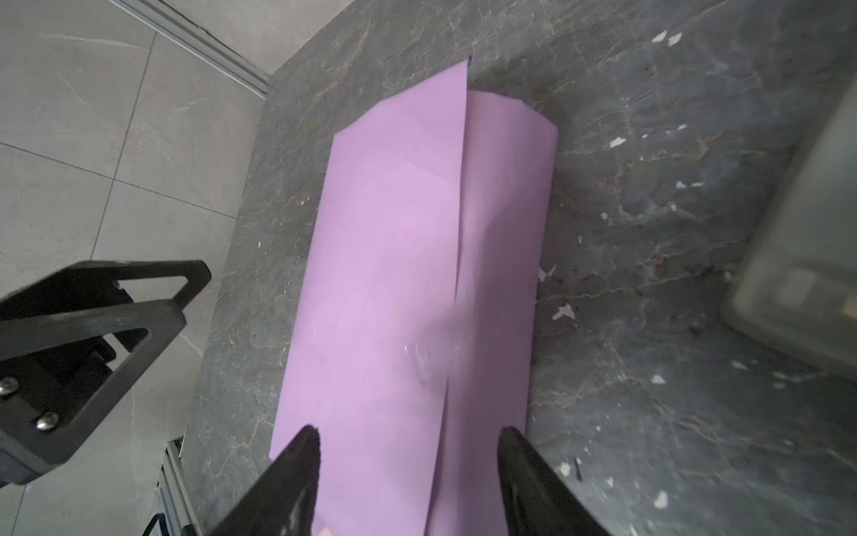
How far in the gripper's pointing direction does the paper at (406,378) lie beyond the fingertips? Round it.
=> about 0.03 metres
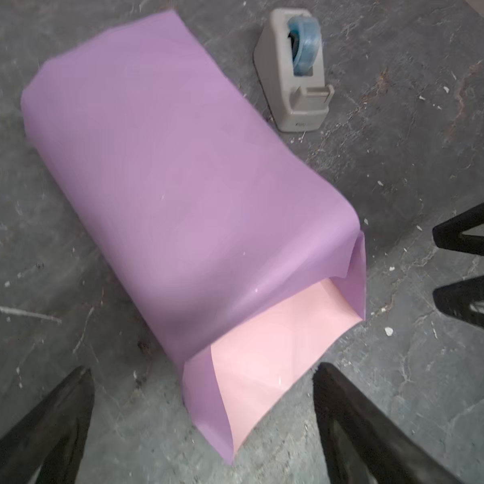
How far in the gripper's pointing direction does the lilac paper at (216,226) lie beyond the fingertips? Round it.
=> about 0.09 metres
